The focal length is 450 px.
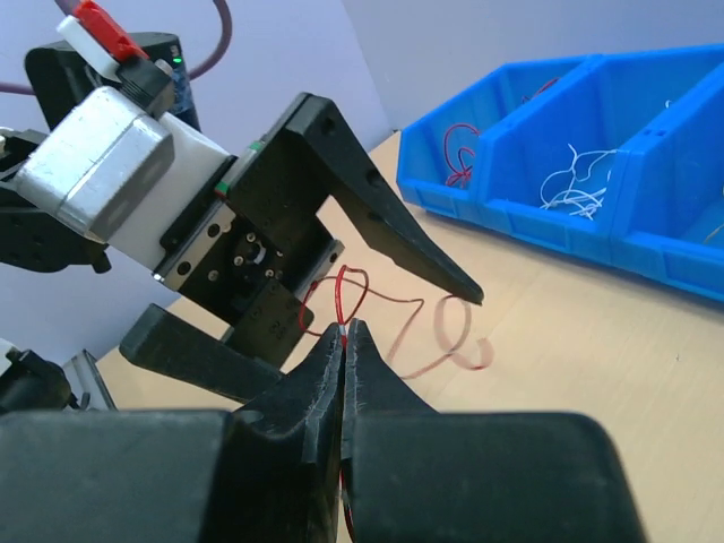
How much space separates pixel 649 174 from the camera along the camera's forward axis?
0.341m

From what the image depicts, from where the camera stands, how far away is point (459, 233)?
549 millimetres

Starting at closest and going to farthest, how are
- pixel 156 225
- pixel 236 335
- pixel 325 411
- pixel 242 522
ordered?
pixel 242 522
pixel 325 411
pixel 156 225
pixel 236 335

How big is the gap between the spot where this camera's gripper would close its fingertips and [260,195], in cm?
8.2

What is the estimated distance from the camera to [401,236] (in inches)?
8.42

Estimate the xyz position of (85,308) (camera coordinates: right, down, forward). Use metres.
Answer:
(-0.440, 0.053, 0.698)

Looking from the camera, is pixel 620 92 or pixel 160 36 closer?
pixel 160 36

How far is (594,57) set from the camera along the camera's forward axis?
51.9 cm

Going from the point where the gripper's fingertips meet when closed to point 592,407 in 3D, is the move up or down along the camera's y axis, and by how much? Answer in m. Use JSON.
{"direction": "down", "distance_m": 0.075}

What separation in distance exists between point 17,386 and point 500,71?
2.207 feet

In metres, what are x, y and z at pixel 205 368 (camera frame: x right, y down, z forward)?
(-0.064, 0.038, 0.180)

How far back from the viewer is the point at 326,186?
21.5 cm

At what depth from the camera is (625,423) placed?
0.970ft

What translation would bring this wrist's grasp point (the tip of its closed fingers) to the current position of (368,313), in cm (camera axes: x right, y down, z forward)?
(0.9, 2.4, 34.6)

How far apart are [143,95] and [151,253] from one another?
64 mm

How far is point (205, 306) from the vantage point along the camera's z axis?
0.207 meters

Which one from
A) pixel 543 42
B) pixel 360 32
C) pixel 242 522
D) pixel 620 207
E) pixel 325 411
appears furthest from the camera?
pixel 360 32

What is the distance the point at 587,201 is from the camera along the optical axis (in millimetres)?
487

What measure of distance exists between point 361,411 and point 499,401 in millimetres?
300

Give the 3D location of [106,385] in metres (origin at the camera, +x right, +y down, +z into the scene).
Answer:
(-0.343, 0.147, 0.589)

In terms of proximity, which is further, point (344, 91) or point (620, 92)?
point (344, 91)

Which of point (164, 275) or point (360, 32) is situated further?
point (360, 32)

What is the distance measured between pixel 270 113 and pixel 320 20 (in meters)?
0.205

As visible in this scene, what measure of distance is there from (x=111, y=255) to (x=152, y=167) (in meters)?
0.642

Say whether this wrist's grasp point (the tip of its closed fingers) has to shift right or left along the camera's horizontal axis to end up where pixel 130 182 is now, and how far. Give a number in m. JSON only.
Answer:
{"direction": "left", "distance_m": 0.070}

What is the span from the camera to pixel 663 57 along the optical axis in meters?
0.459

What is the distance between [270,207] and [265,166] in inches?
0.74
